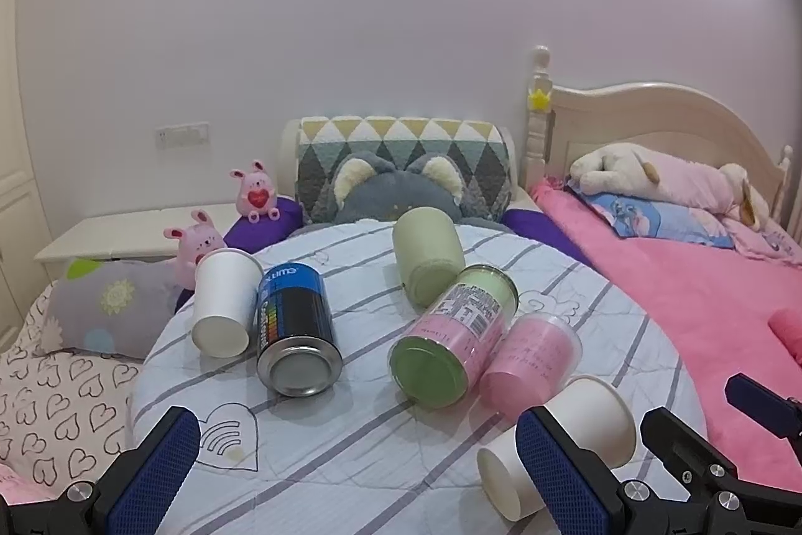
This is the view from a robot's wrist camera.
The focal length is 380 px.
From the image, the width of the blue-capped dark can is estimated at 0.058 meters.
Of the sage-green cup at pixel 424,236 and the blue-capped dark can, nearest the camera position is the blue-capped dark can.
Comparing the pink cup at pixel 538,354 with the white cup at pixel 227,275, the object at greater depth is the white cup.
